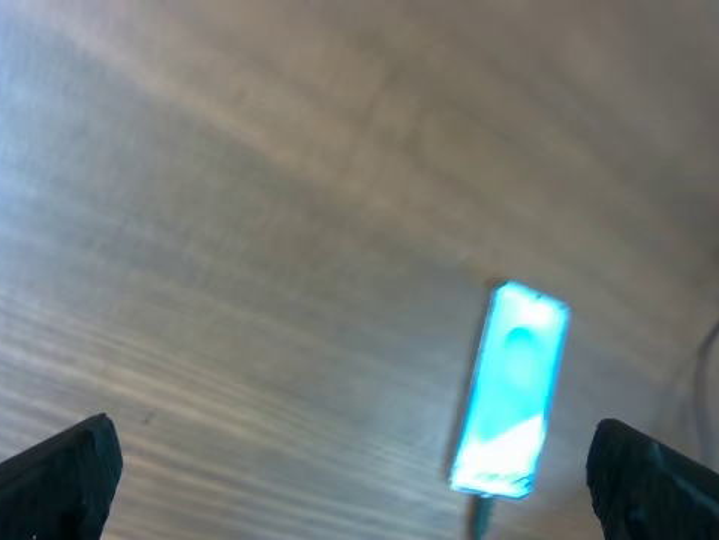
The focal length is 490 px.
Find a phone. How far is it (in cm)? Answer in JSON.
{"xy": [526, 324], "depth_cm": 35.7}
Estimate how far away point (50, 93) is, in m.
0.238
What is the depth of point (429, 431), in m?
0.324
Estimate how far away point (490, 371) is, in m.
0.342
